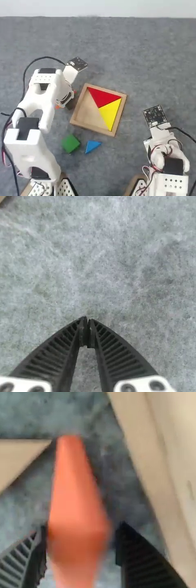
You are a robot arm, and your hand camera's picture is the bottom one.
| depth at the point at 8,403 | 10 cm. |
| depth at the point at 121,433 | 11 cm. |
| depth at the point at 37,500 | 11 cm. |
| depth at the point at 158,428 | 10 cm. |
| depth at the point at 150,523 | 12 cm. |
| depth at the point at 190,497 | 12 cm. |
